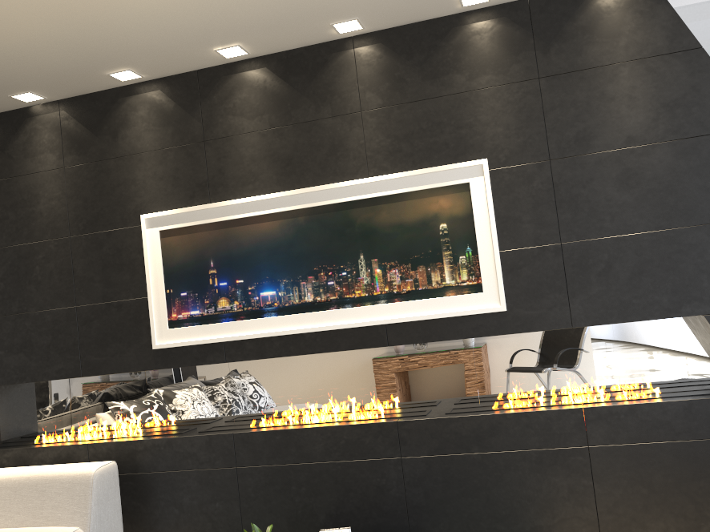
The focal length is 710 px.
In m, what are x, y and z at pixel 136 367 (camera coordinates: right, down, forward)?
(-1.30, 0.61, 4.26)

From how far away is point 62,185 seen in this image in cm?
445

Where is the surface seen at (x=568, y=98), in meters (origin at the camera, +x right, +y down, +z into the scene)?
(1.10, -0.86, 3.64)

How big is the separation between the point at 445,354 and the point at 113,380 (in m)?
2.22

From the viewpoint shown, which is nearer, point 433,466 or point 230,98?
point 433,466

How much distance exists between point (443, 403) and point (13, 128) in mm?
3208

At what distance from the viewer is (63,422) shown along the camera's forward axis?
4606mm

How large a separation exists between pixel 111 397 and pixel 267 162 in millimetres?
1948

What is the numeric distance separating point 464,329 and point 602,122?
127 cm

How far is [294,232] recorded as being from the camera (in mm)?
4016

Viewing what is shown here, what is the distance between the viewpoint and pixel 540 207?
12.0ft

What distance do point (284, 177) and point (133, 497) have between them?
2098mm

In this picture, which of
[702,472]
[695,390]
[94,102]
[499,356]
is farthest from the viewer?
[94,102]

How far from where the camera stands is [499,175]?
372cm

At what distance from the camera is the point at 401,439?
3.82m

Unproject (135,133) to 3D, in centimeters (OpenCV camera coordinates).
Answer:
(-133, -80, 432)

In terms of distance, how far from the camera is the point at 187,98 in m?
4.24

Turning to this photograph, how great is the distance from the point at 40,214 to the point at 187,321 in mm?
1226

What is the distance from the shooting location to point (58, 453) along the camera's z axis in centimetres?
439

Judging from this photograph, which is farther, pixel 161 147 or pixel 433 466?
pixel 161 147

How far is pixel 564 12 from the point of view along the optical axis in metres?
3.66

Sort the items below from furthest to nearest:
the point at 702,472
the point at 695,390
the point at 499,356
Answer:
the point at 499,356 > the point at 695,390 > the point at 702,472
